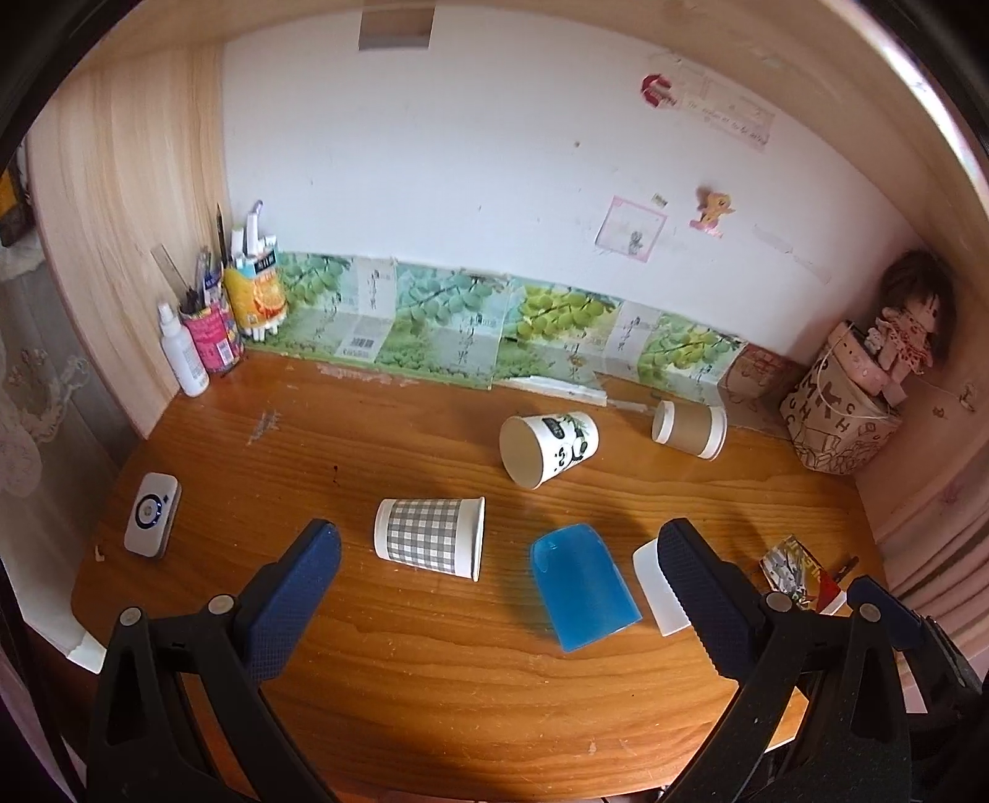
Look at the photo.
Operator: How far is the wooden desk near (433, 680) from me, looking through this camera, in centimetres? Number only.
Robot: 25.4
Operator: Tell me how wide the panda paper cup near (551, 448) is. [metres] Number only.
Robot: 0.062
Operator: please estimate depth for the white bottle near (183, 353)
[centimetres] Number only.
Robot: 34.9
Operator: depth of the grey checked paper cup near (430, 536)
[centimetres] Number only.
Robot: 28.1
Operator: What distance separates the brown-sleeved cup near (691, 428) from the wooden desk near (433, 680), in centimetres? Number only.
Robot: 37.9
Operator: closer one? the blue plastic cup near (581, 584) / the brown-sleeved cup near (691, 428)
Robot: blue plastic cup
